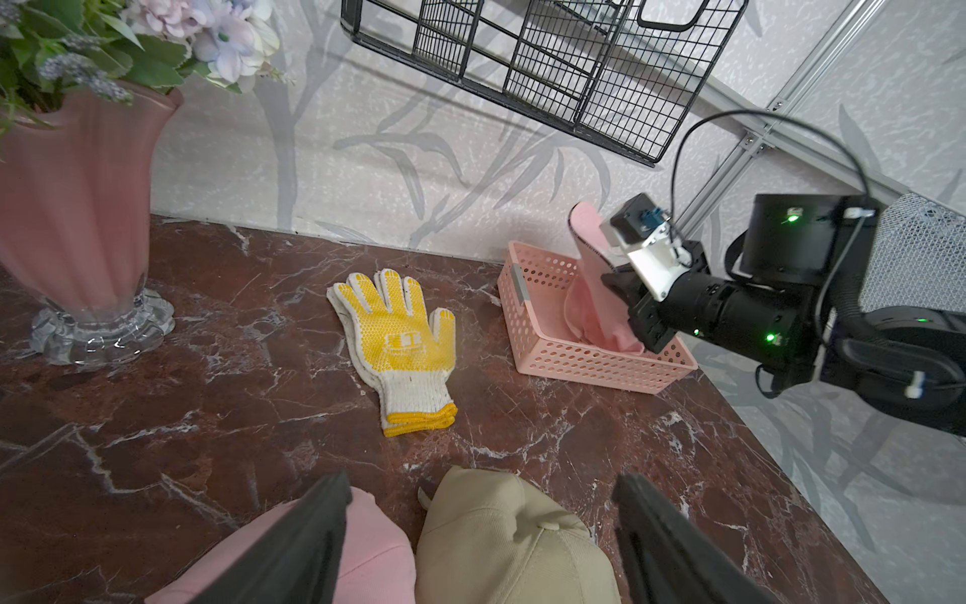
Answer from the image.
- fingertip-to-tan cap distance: 0.17 m
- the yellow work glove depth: 0.42 m
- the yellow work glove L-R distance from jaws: left: 0.10 m
